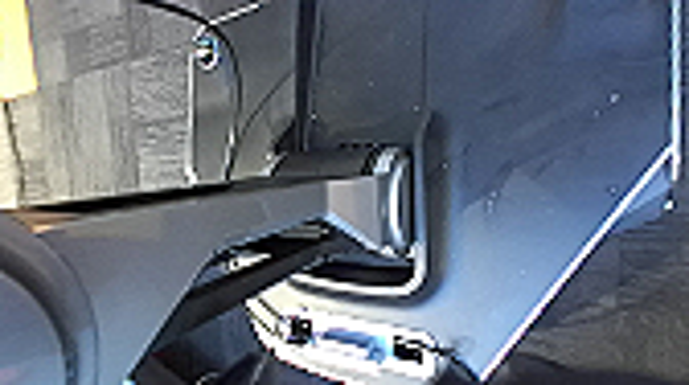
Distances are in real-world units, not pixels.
Q1. Please determine how far apart pixel column 30, row 268 and pixel column 436, row 79 are. Use a full sentence.
A1. distance from pixel column 30, row 268 to pixel column 436, row 79 is roughly 42.1 centimeters

Q2. What depth would a depth sensor at the camera report for pixel column 449, row 268? Use a full sentence.
A2. Seen from the camera, pixel column 449, row 268 lies at a depth of 42.4 centimeters.

Q3. Pixel column 383, row 337 or pixel column 30, row 268, which one's closer? Use a full sentence.
A3. Weighing pixel column 30, row 268 against pixel column 383, row 337 for camera distance, the nearer is pixel column 30, row 268.

Q4. Please compare pixel column 330, row 247 and pixel column 469, row 88 and say which is nearer to the camera. Use a full sentence.
A4. When pixel column 330, row 247 and pixel column 469, row 88 are compared by distance to the camera, the closer is pixel column 330, row 247.

